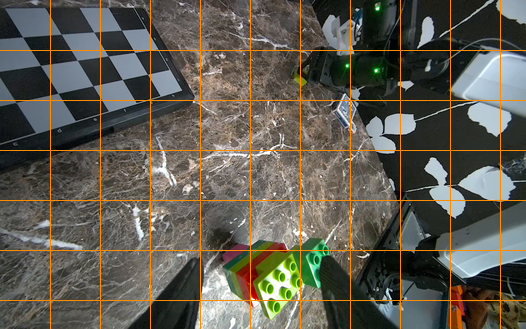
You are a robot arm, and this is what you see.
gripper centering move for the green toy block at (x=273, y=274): Right: 1.5 centimetres and down: 8.4 centimetres
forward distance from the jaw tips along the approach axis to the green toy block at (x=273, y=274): 5.0 centimetres
